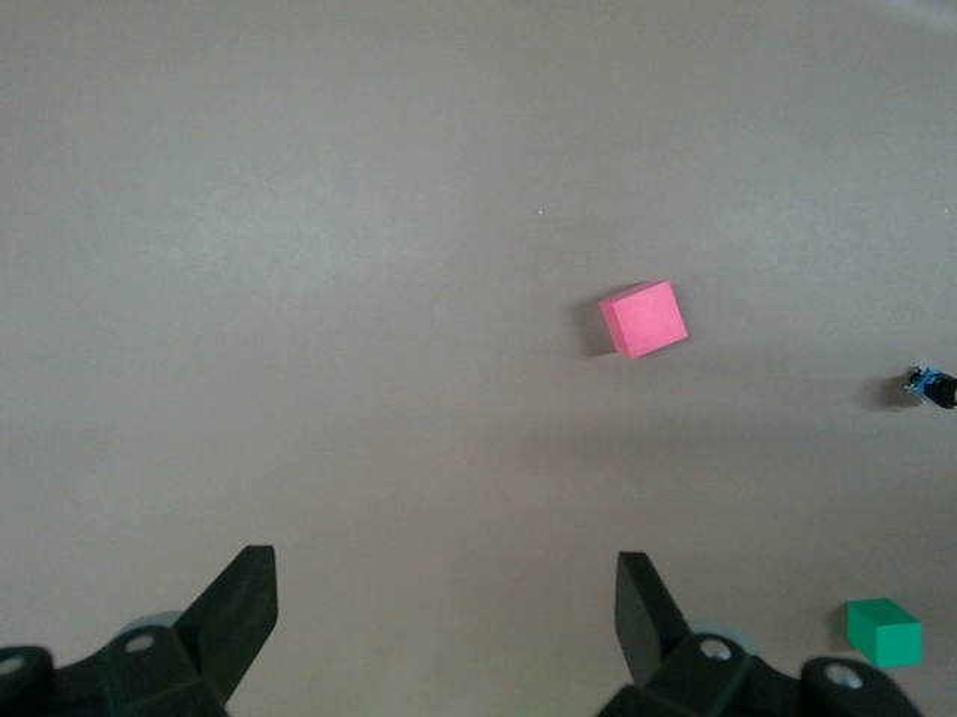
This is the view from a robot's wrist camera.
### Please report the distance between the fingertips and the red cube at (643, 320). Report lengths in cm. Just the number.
44.9

